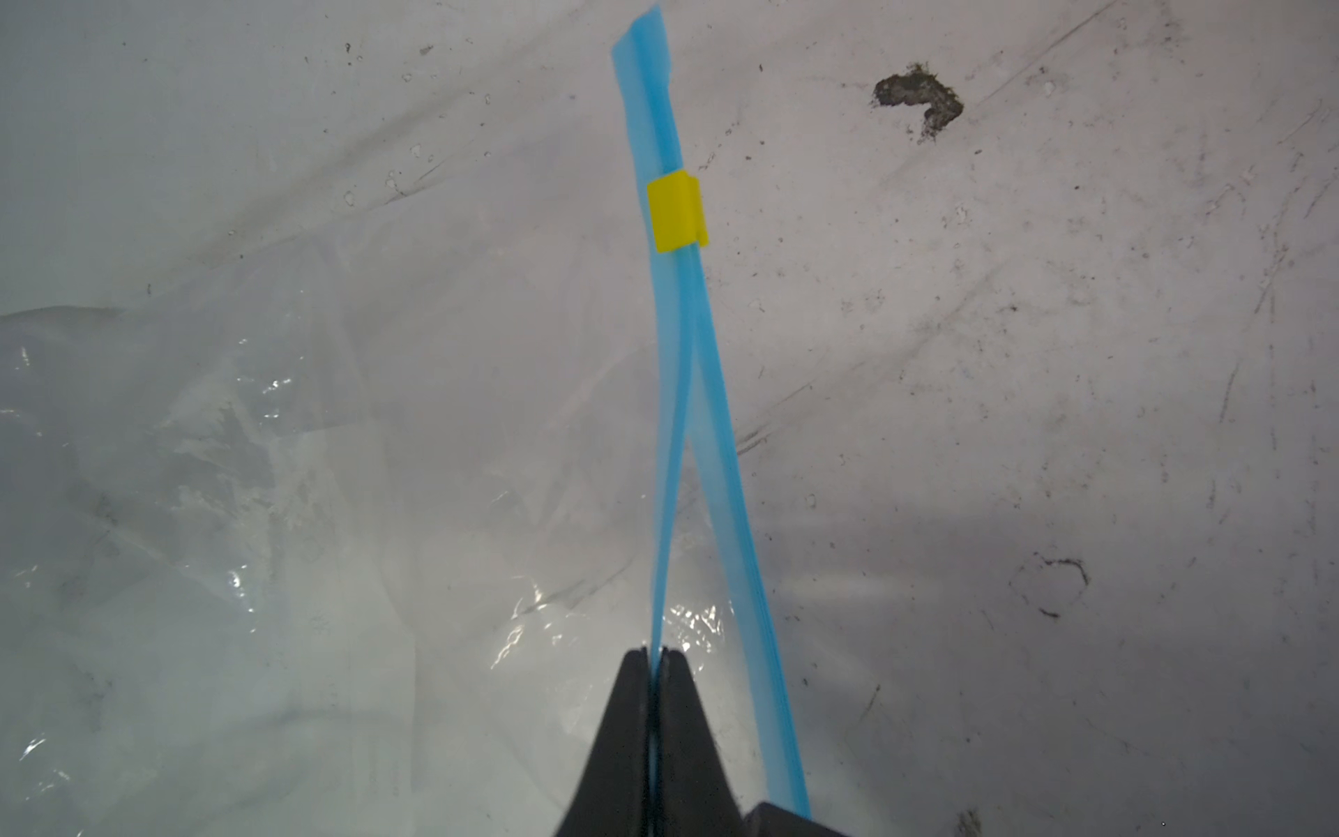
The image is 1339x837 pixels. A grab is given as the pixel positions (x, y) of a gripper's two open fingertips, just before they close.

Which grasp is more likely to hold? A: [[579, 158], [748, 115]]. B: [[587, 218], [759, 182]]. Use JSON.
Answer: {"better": "B", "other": "misses"}

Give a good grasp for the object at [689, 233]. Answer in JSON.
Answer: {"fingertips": [[611, 225], [734, 183]]}

